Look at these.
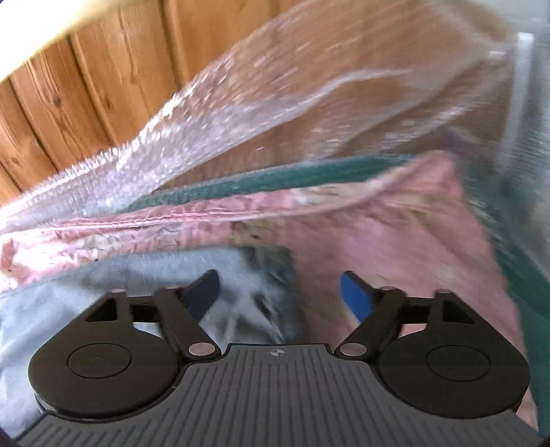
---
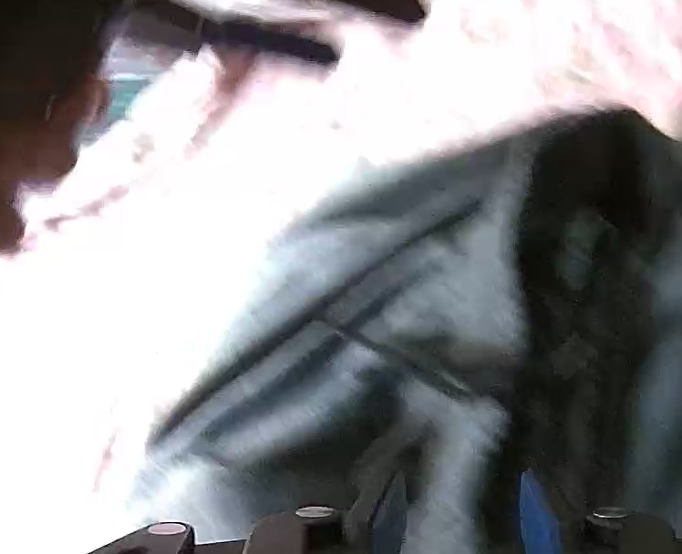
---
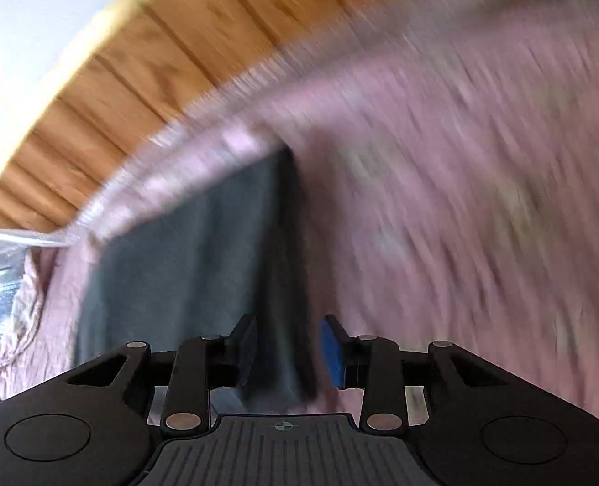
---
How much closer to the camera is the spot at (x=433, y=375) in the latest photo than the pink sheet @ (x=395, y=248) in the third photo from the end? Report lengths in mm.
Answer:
141 millimetres
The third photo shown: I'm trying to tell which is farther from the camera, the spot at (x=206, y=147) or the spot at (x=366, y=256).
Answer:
the spot at (x=206, y=147)
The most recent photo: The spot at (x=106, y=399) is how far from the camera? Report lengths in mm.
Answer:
approximately 59 millimetres
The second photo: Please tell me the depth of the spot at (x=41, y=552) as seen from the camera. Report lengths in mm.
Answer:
approximately 339 millimetres
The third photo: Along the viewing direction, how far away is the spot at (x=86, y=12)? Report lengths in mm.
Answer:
approximately 263 millimetres
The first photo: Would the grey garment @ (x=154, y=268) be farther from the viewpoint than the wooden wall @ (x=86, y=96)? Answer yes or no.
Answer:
yes
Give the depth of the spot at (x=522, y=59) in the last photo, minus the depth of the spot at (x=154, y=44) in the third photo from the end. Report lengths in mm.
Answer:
69 millimetres
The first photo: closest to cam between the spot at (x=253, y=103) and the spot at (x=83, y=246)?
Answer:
the spot at (x=253, y=103)
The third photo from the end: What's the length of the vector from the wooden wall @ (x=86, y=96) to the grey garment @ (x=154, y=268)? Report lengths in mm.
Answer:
approximately 171 millimetres
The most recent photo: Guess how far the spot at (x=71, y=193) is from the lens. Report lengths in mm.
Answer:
approximately 441 millimetres
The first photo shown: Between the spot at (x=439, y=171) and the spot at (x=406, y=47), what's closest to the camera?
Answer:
the spot at (x=406, y=47)
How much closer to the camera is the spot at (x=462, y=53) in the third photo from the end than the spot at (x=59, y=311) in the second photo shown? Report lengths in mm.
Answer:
415 millimetres
